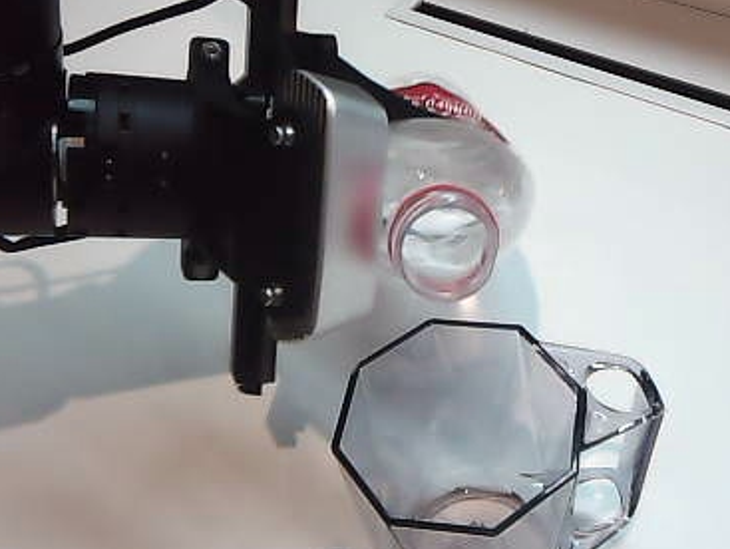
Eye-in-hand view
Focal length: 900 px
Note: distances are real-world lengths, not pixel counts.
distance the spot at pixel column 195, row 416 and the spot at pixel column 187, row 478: 3.2 cm
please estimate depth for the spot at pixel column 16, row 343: 47.7 cm
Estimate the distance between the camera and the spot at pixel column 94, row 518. 40.3 cm
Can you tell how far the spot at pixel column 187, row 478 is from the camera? 40.9 cm
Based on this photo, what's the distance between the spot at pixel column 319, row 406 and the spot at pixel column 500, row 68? 27.5 cm
